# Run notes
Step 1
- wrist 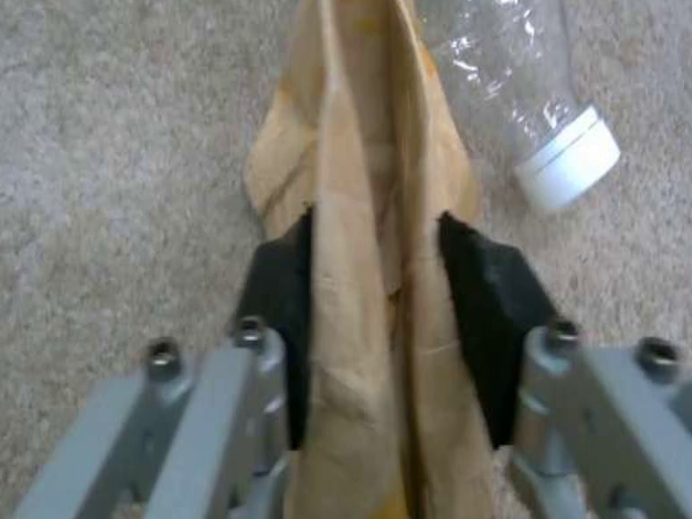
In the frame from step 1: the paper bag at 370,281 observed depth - 10.9 centimeters
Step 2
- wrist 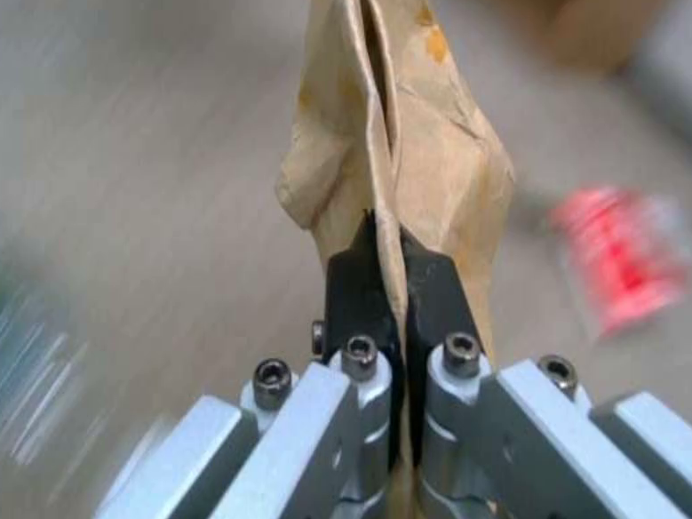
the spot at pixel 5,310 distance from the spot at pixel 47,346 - 4.0 centimeters
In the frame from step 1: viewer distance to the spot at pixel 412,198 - 12.5 centimeters
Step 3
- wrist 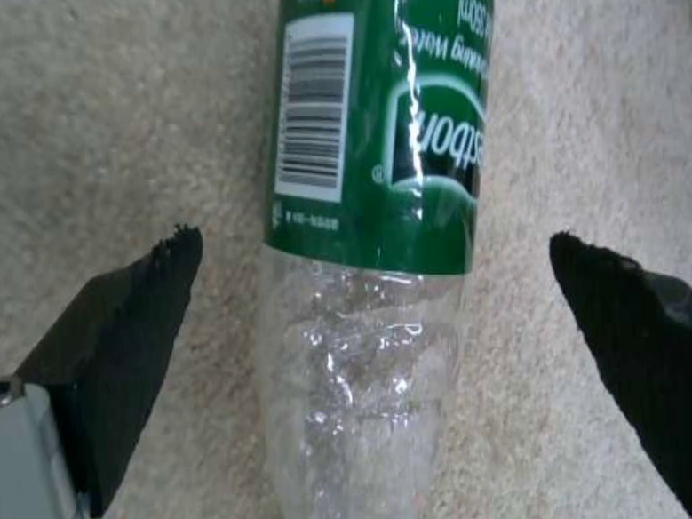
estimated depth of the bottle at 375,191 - 11.0 centimeters
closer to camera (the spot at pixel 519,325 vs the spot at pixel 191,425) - the spot at pixel 191,425
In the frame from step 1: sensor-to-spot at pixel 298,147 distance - 13.8 centimeters
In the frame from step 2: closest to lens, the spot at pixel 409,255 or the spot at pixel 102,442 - the spot at pixel 409,255
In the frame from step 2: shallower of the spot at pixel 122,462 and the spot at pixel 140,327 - the spot at pixel 122,462
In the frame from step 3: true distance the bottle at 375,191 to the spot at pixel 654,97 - 23.9 centimeters
